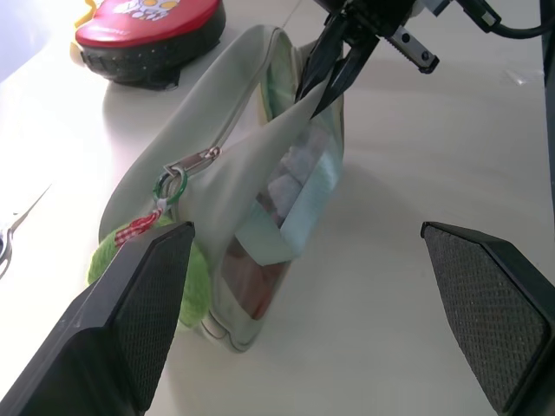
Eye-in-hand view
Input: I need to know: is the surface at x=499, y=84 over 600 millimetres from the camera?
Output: No.
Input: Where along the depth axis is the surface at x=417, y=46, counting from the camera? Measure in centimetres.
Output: 21.8 centimetres.
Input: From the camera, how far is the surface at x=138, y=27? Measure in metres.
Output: 0.444 metres.
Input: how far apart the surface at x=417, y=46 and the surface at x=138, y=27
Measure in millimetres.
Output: 379 millimetres.
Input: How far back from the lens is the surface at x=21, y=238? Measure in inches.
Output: 14.1 inches.
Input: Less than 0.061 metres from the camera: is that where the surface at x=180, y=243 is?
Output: No.
